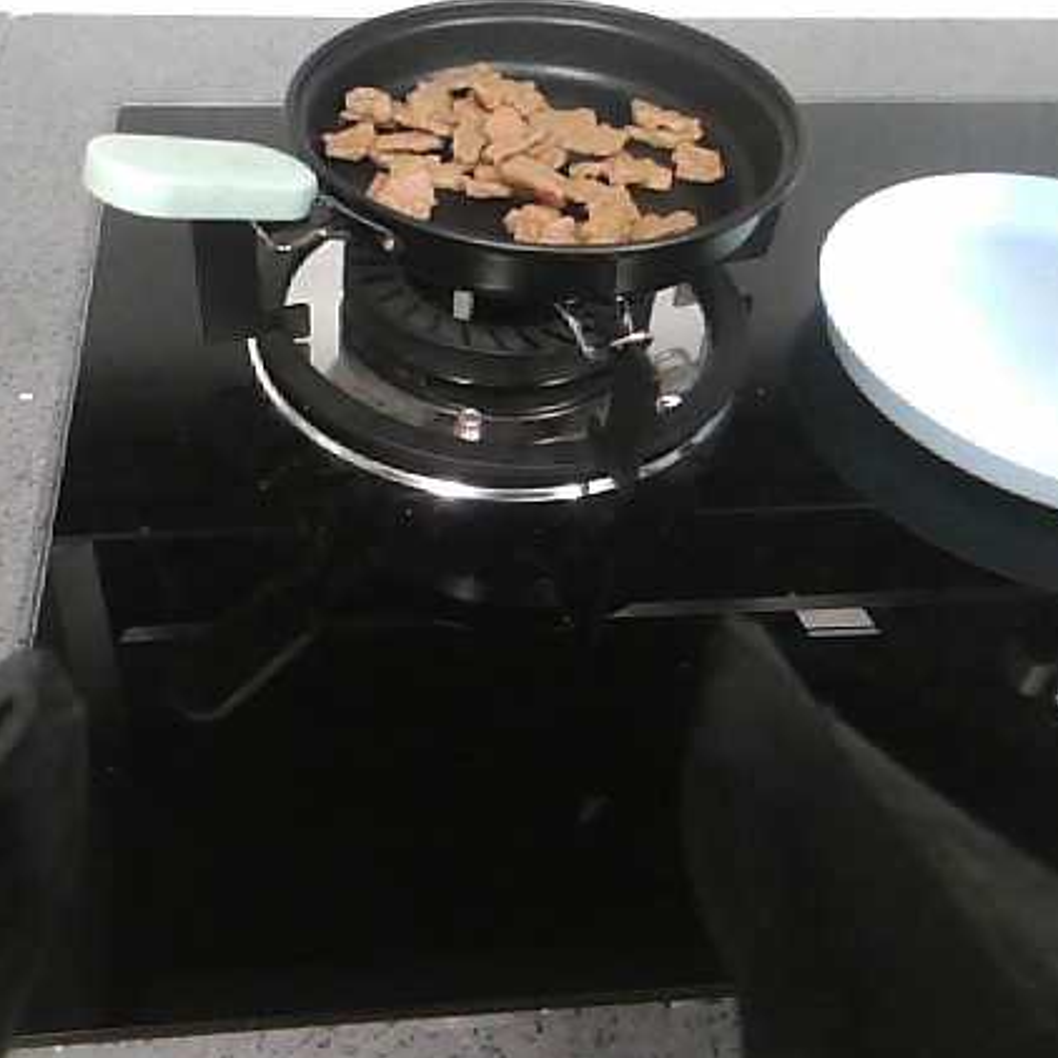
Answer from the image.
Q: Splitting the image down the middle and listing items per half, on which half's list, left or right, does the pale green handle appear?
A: left
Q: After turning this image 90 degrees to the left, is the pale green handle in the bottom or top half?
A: bottom
